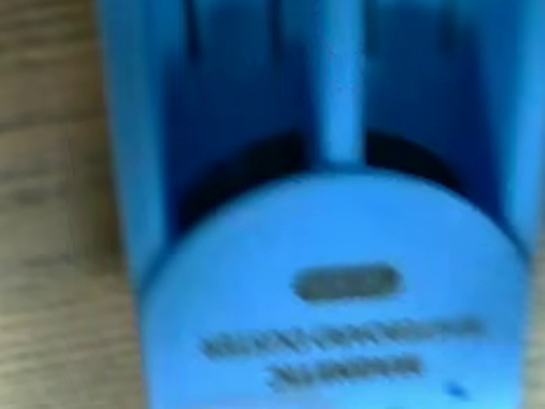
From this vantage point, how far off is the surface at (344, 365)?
Roughly 9.8 cm.
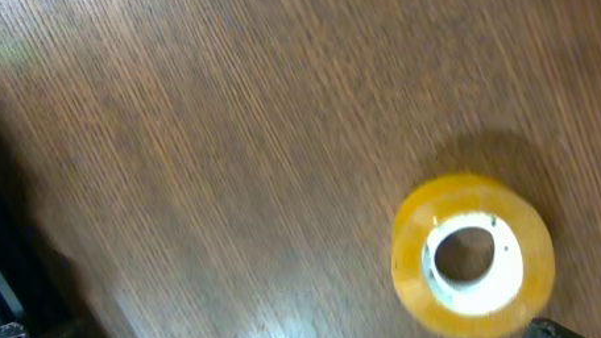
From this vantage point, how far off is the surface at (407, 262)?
Roughly 14.6 cm.
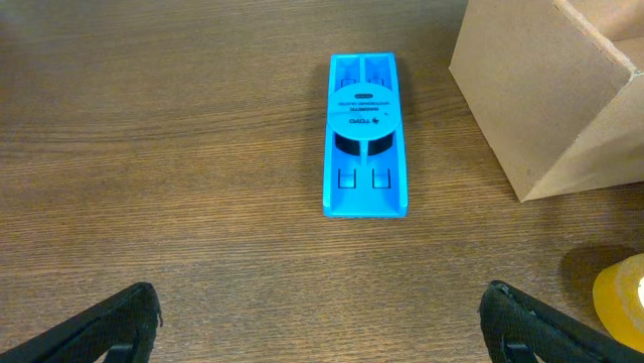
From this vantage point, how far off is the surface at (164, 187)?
Roughly 24.0 cm.
